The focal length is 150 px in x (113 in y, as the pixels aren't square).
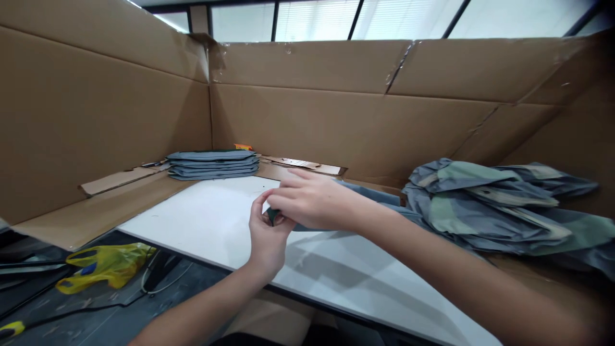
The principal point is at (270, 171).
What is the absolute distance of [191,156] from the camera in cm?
52.7

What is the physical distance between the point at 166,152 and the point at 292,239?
0.61 metres

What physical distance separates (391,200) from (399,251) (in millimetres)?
221

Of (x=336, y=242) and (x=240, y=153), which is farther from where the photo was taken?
(x=240, y=153)

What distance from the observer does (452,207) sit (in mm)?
426

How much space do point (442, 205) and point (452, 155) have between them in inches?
10.95

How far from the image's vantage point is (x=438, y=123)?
50.8 centimetres

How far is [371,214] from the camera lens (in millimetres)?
154

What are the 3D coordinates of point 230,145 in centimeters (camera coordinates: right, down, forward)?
(-22.8, -19.7, 84.7)

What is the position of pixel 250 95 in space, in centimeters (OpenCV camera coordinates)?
(-9.1, -44.0, 65.6)

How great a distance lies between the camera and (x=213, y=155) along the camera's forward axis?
560 mm

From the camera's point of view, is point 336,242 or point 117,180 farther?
point 117,180

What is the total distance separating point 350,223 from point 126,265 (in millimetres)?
1098

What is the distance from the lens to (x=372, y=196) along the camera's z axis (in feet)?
1.01

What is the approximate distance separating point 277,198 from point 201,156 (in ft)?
1.52

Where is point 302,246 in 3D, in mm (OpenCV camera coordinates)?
(69, 215, 327)

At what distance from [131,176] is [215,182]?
0.29m

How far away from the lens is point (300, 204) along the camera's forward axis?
0.16 m

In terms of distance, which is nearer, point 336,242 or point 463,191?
point 336,242

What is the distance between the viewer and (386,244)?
153mm

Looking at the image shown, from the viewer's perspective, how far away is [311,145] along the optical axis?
2.306 feet
